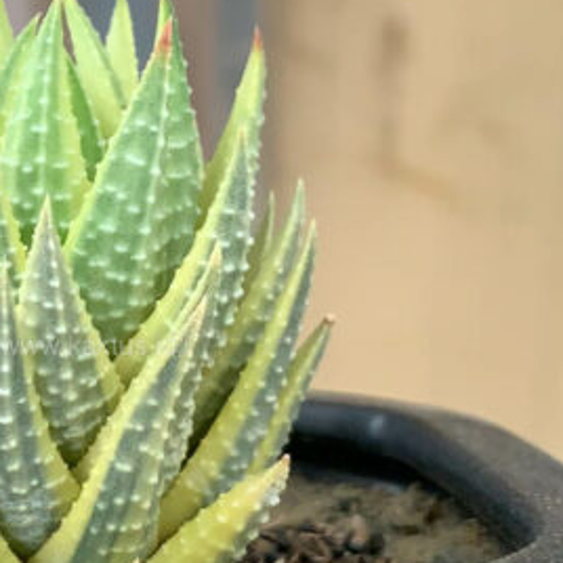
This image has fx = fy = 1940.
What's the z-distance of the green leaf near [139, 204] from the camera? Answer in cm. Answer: 16.0
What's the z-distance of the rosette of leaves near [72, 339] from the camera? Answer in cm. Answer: 15.6
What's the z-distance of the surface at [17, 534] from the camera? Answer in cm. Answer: 16.2
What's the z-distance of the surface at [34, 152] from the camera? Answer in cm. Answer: 16.4
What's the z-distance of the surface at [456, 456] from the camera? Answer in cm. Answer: 18.5
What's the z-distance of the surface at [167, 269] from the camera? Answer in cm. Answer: 16.6
